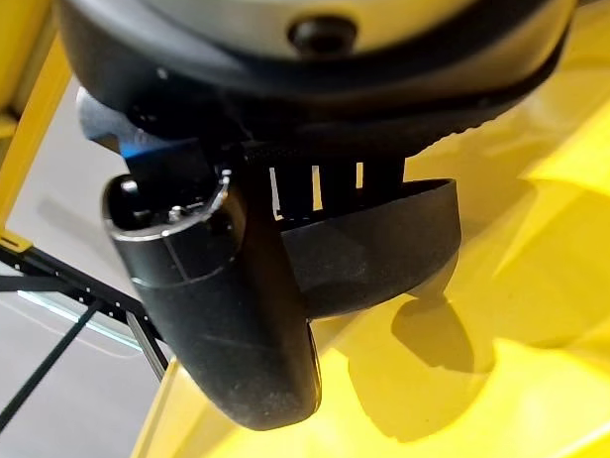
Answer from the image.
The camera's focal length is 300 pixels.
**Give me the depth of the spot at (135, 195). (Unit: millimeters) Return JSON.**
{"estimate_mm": 64}

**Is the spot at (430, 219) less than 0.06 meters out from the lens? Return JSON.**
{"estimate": false}

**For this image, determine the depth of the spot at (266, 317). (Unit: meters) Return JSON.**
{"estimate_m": 0.070}

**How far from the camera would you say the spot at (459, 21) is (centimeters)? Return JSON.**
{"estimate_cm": 5.0}

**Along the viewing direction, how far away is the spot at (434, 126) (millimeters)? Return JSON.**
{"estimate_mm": 69}

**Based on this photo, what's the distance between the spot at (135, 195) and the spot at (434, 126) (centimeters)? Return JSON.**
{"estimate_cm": 6.7}

